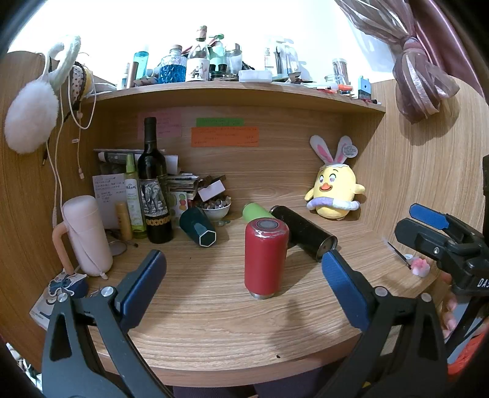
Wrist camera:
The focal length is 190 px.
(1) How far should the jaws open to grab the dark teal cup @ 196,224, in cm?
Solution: Approximately 6.2 cm
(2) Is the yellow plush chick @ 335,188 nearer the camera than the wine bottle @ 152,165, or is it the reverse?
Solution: The wine bottle
